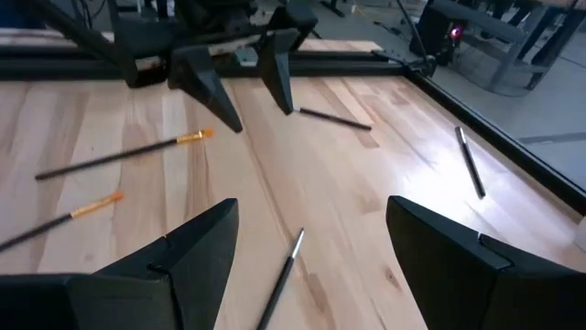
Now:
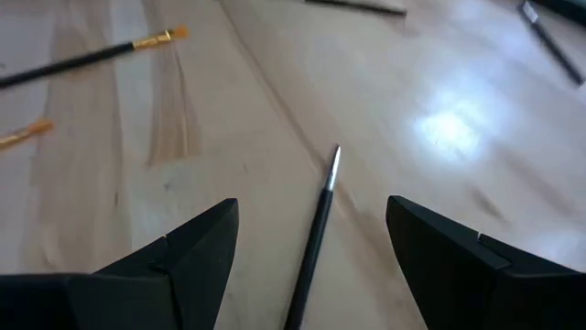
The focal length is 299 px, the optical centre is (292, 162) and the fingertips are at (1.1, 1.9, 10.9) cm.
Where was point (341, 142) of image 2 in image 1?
[306, 226]
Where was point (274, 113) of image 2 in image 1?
[264, 199]
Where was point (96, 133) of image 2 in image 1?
[150, 204]
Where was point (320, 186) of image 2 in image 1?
[287, 254]
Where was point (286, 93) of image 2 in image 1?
[274, 186]
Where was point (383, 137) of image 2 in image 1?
[335, 225]
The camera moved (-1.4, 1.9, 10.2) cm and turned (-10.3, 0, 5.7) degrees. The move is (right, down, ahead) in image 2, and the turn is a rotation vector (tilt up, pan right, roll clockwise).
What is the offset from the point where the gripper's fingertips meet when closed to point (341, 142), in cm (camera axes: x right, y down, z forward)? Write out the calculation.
Match in image 1: (306, 226)
Lens distortion: small
Corrected for the turn = (306, 226) rotated by (10.3, 0, -5.7) degrees = (309, 170)
Disparity in x = 309 - 341 = -32 px
Pixels from centre = 309 - 292 = 17 px
Depth = (focal length · move right - pixels from centre · move ahead) / disparity = (299 · (-1.4) - 17 · 10.2) / (-32) = (-418.6 - 173.4) / (-32) = -592 / (-32) = 18.5 cm
Right of the camera = (x - centre x) · depth / focal length = (341 - 292) · 18.5 / 299 = 3.0 cm
Down from the camera = (y - centre y) · depth / focal length = (142 - 162) · 18.5 / 299 = -1.2 cm
Offset = (right, down, depth) - fingertips = (3.0, -1.2, 18.5) - (1.1, 1.9, 10.9) = (1.9, -3.1, 7.6) cm
Between the fingers? no
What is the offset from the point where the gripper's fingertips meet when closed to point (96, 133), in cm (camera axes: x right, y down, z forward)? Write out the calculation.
Match in image 1: (150, 204)
Lens distortion: small
Corrected for the turn = (150, 204) rotated by (10.3, 0, -5.7) degrees = (154, 164)
Disparity in x = 154 - 96 = 58 px
Pixels from centre = 154 - 292 = -138 px
Depth = (focal length · move right - pixels from centre · move ahead) / disparity = (299 · (-1.4) - (-138) · 10.2) / 58 = (-418.6 - (-1407.6)) / 58 = 989 / 58 = 17.1 cm
Right of the camera = (x - centre x) · depth / focal length = (96 - 292) · 17.1 / 299 = -11.2 cm
Down from the camera = (y - centre y) · depth / focal length = (133 - 162) · 17.1 / 299 = -1.7 cm
Offset = (right, down, depth) - fingertips = (-11.2, -1.7, 17.1) - (1.1, 1.9, 10.9) = (-12.3, -3.6, 6.2) cm
Between the fingers? no
